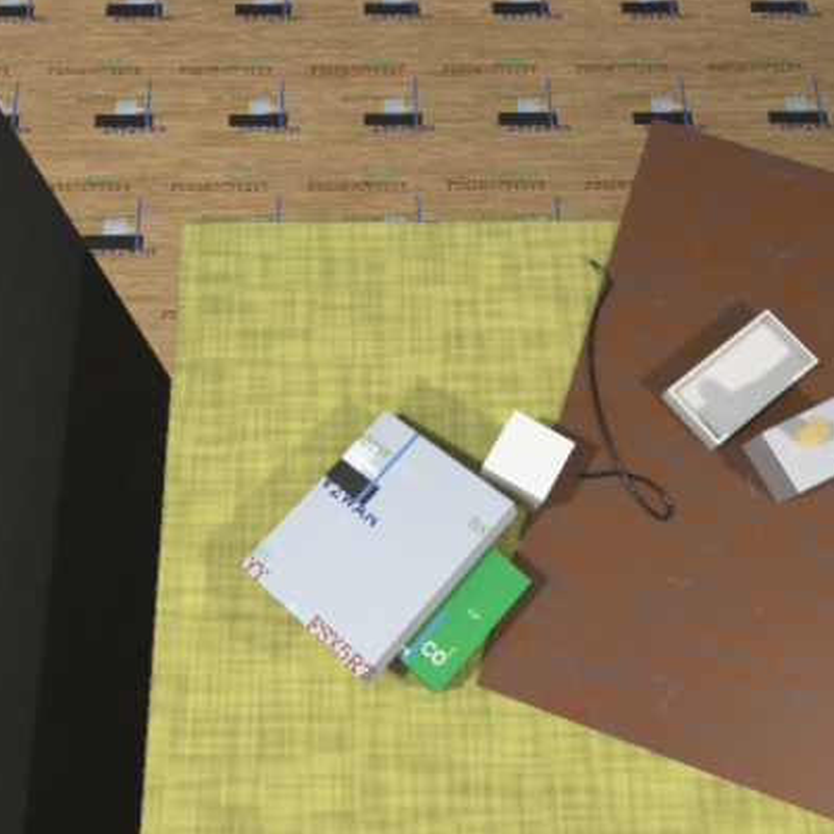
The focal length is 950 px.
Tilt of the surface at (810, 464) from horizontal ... 0 deg
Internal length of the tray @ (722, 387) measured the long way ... 9cm
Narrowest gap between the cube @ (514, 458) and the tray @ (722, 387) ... 8cm
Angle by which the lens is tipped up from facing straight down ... 16 deg
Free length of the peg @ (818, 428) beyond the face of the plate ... 2cm
